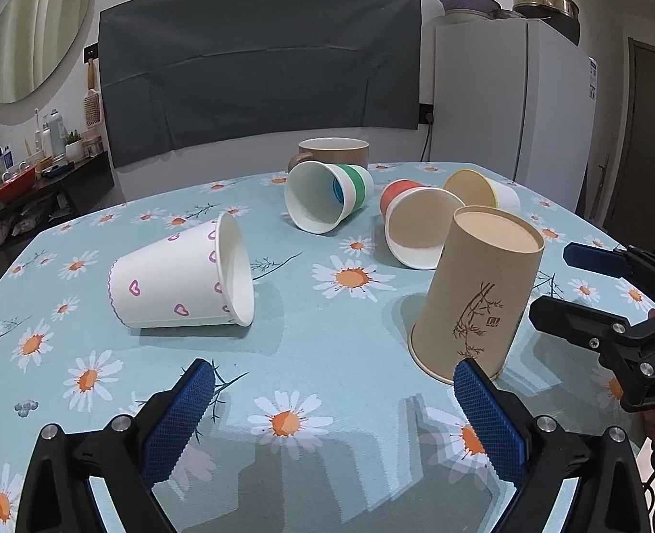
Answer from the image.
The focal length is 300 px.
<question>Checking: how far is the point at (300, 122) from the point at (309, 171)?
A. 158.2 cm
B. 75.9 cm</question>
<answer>B</answer>
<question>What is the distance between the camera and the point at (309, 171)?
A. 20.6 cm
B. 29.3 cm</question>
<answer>B</answer>
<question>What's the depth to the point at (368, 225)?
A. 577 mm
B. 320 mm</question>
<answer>B</answer>
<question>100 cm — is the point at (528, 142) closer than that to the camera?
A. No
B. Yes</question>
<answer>B</answer>
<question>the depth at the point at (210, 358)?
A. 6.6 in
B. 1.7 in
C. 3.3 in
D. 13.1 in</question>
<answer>A</answer>
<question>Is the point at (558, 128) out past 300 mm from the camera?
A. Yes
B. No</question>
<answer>A</answer>
